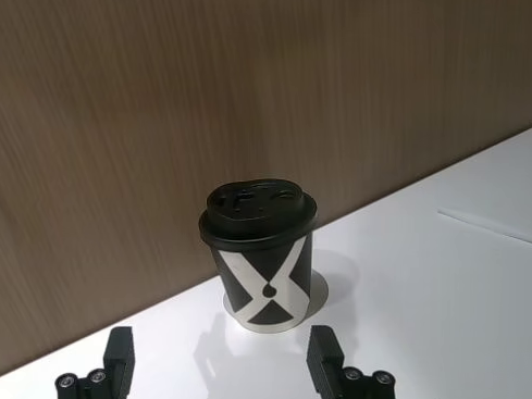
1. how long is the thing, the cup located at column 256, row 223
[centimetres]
12 centimetres.
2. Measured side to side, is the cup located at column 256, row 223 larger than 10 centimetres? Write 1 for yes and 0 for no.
0
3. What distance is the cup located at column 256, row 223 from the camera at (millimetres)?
292 millimetres.
